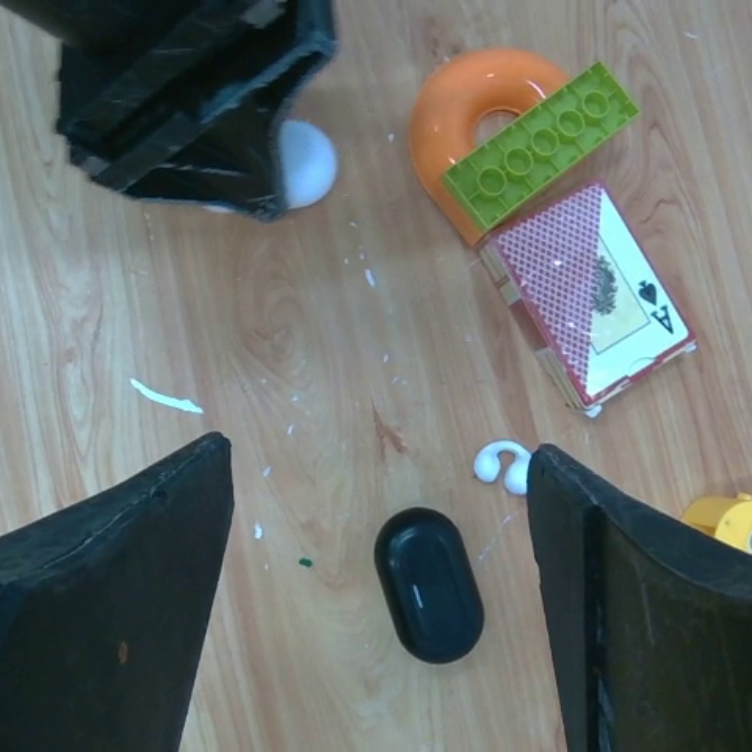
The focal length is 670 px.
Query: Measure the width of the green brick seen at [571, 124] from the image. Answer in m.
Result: 0.032 m
